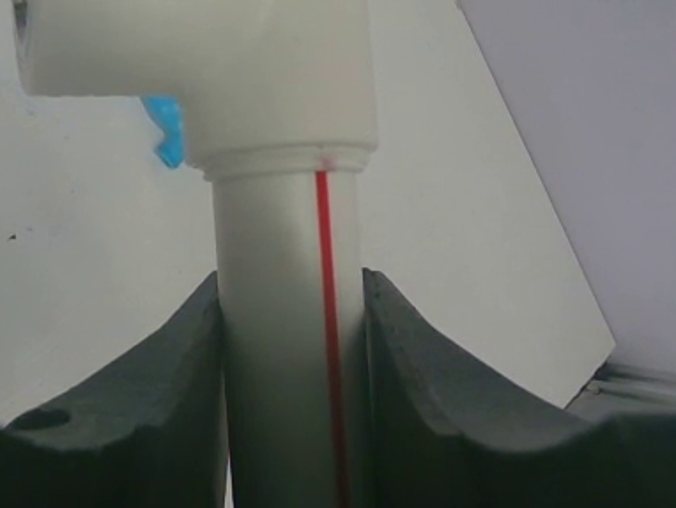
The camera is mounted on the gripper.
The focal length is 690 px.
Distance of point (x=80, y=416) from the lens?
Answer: Depth: 7.3 cm.
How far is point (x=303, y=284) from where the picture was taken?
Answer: Close to 10.8 cm.
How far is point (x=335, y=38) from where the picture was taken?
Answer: Somewhere near 10.5 cm.
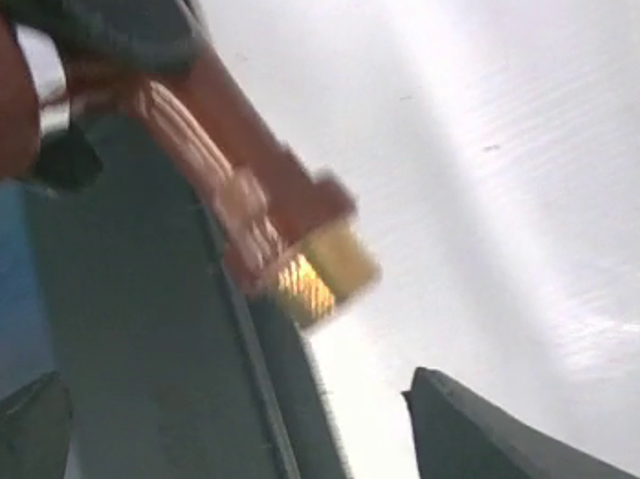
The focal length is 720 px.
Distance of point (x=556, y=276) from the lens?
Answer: Depth: 33.0 cm.
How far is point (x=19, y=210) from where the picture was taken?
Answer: Close to 47.1 cm.
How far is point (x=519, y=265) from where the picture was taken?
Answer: Somewhere near 33.7 cm.
